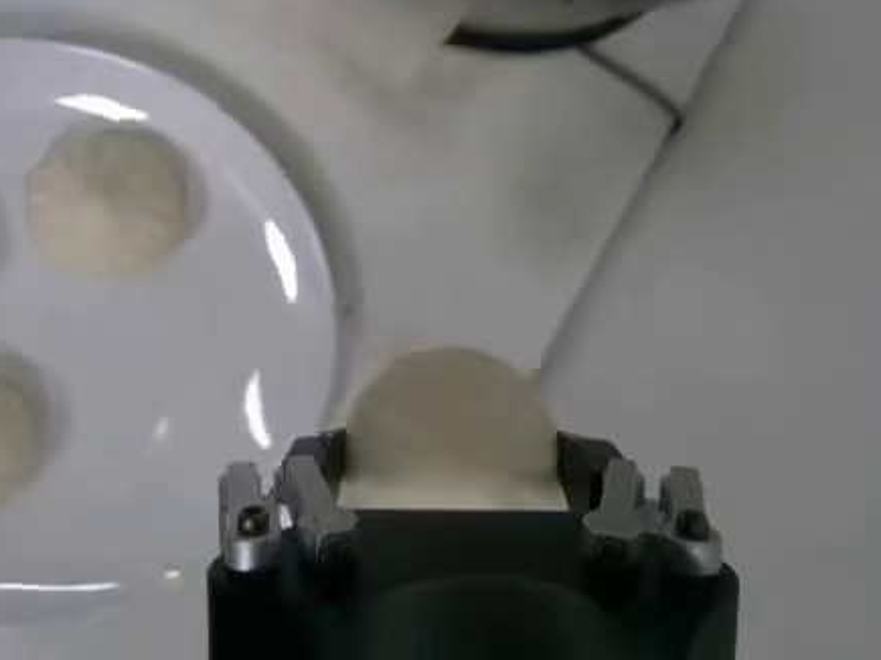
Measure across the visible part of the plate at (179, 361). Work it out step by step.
Physical span ≈ 34.3 cm
Edge pixels: (50, 43), (50, 616)
Apparent span = 616 - 43 = 573 px
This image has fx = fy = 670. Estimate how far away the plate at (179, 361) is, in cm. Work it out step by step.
Depth = focal length * physical span / apparent span = 670 * 34.3 / 573 = 40.1 cm
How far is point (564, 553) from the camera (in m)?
0.148
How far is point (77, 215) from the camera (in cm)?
39.0
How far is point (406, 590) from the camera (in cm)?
13.6
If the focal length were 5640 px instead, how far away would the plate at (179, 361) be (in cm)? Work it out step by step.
Depth = focal length * physical span / apparent span = 5640 * 34.3 / 573 = 337.6 cm
